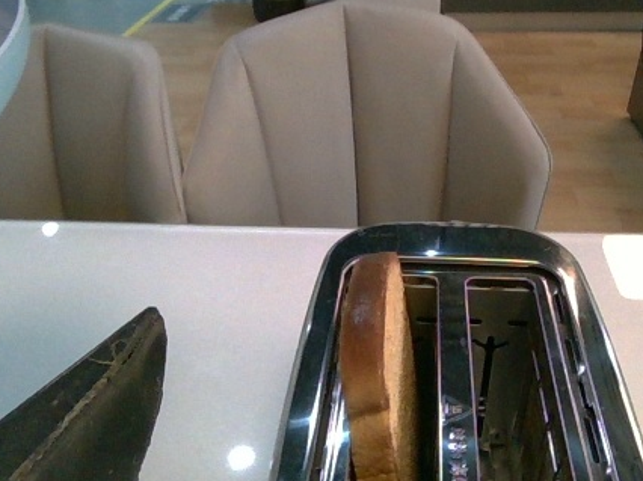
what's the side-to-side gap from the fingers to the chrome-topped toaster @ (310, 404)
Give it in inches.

left: 1.2

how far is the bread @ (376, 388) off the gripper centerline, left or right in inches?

left: 0.1

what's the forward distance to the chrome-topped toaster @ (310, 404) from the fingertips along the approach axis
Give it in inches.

4.3

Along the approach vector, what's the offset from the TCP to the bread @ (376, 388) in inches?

3.5

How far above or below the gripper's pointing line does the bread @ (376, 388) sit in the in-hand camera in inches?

down: 4.4

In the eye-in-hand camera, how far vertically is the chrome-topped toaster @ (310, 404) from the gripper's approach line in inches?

down: 5.7

